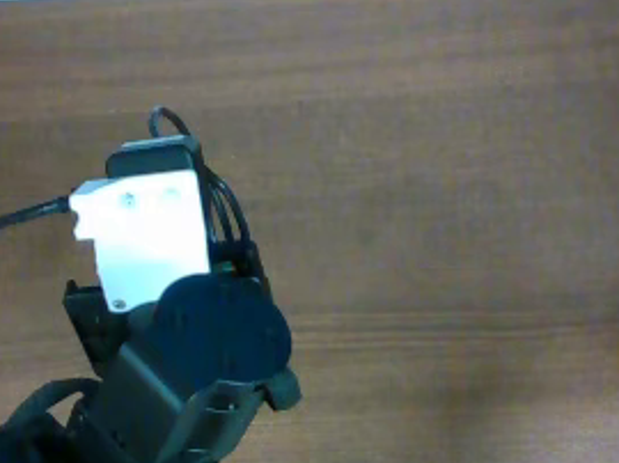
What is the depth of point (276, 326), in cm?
41.6
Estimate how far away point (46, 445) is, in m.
0.451
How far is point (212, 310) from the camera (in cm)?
40.9
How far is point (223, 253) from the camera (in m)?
0.512
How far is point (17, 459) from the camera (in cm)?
41.8
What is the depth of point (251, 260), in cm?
50.9
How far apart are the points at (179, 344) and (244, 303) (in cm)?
3.9
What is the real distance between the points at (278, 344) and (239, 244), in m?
0.117
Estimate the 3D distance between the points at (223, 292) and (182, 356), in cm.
4.1
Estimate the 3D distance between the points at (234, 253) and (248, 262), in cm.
0.9
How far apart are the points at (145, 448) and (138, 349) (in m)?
0.041
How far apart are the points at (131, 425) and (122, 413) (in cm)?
0.6
